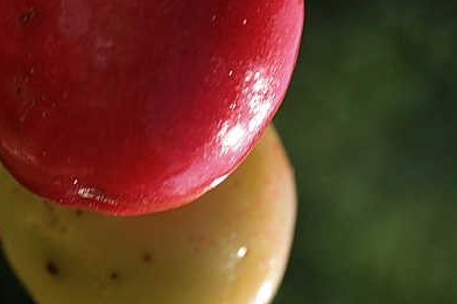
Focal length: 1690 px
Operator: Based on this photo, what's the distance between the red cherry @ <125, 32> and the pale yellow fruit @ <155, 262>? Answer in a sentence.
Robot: The red cherry @ <125, 32> and the pale yellow fruit @ <155, 262> sit about 3.0 cm from each other.
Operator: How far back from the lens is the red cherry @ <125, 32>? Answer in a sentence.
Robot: The estimated depth of the red cherry @ <125, 32> from the camera is 8.3 cm.
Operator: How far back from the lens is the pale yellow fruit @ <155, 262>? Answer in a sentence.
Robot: The picture puts the pale yellow fruit @ <155, 262> at a depth of 11.0 cm.
